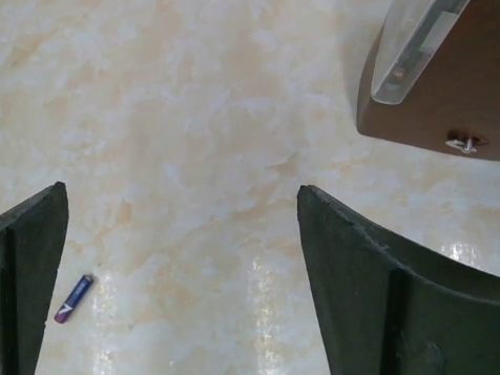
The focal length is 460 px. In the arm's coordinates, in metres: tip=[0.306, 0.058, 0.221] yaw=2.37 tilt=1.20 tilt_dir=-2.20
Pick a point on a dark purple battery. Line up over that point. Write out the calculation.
Dark purple battery: at (86, 282)
Spot straight below the gripper: (282, 240)
Error right in the picture ≈ -0.162 m
Error up in the picture ≈ -0.030 m
Picture right, in the arm's axes = (cos(yaw), sin(yaw)) = (cos(2.37), sin(2.37)) = (-0.717, 0.697)
Picture up, in the arm's axes = (-sin(yaw), cos(yaw)) = (-0.697, -0.717)
Move = error right × picture right + error up × picture up = -0.162 × (-0.717, 0.697) + (-0.030) × (-0.697, -0.717) = (0.137, -0.091) m
New position = tip + move = (0.306, 0.058) + (0.137, -0.091) = (0.443, -0.033) m
Length of the move = √(0.137² + (-0.091)²) = 0.164 m
Already lined up (within 0.02 m)? 0.164 ≥ 0.02, so no
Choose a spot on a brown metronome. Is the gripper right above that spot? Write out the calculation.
Brown metronome: at (466, 63)
Spot straight below the gripper: (282, 240)
Error right in the picture ≈ 0.110 m
Error up in the picture ≈ 0.068 m
Picture right, in the arm's axes = (cos(yaw), sin(yaw)) = (cos(2.37), sin(2.37)) = (-0.717, 0.697)
Picture up, in the arm's axes = (-sin(yaw), cos(yaw)) = (-0.697, -0.717)
Move = error right × picture right + error up × picture up = 0.110 × (-0.717, 0.697) + 0.068 × (-0.697, -0.717) = (-0.126, 0.028) m
New position = tip + move = (0.306, 0.058) + (-0.126, 0.028) = (0.180, 0.086) m
Length of the move = √((-0.126)² + 0.028²) = 0.129 m
Lined up (within 0.02 m)? 0.129 ≥ 0.02, so no
